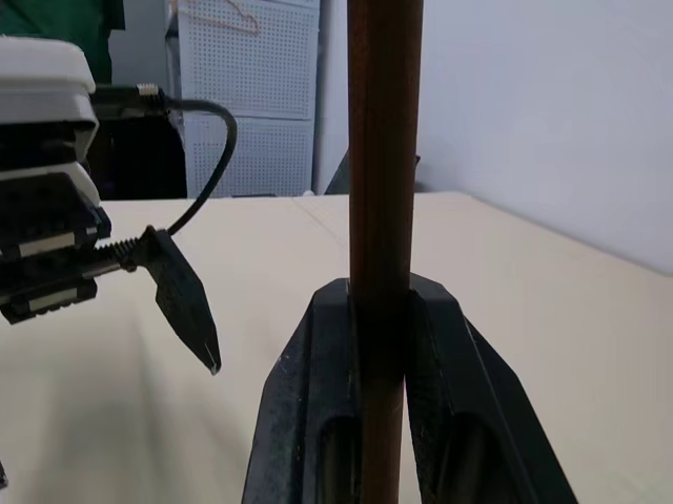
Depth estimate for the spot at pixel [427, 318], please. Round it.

Approximately 7 cm.

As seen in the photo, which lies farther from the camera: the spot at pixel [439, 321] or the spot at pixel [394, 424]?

The spot at pixel [394, 424].

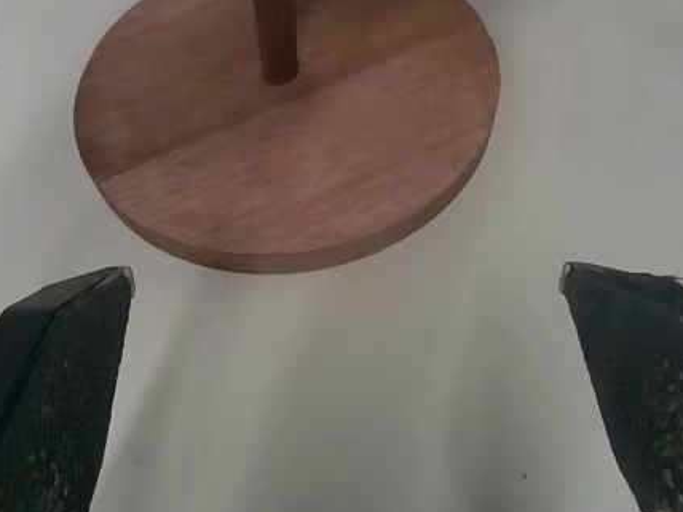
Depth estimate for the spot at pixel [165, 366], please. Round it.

Approximately 17 cm.

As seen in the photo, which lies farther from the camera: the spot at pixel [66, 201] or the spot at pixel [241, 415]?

The spot at pixel [66, 201].

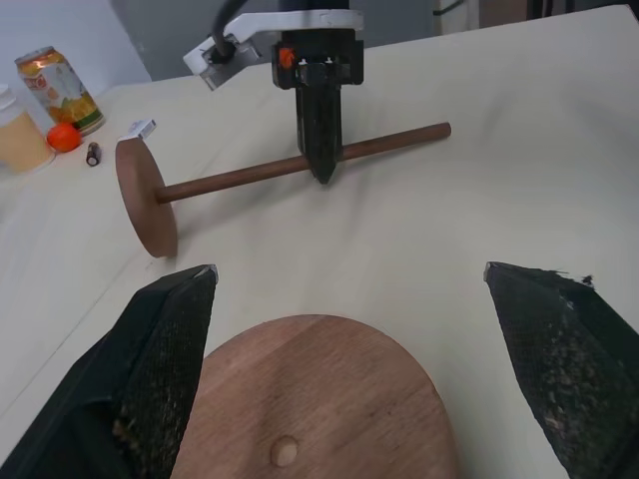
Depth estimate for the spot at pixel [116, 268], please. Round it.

Approximately 31 cm.

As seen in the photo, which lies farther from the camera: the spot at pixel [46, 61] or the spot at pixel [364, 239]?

The spot at pixel [46, 61].

